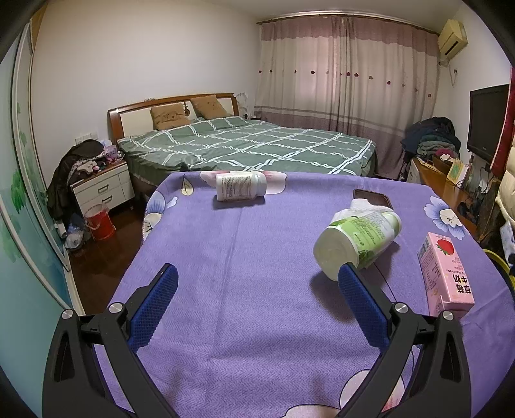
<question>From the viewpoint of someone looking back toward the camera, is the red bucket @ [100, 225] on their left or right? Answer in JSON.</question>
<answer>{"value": "right"}</answer>
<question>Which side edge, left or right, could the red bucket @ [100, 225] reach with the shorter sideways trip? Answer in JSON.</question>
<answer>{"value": "left"}</answer>
